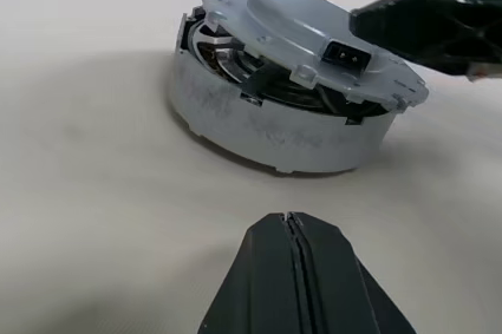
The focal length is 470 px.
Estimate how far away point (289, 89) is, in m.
0.155
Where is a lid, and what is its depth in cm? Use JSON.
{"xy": [325, 30], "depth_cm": 15.4}
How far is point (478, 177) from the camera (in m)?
0.203
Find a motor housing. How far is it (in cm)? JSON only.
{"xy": [259, 118], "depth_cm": 15.6}
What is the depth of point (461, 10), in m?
0.105
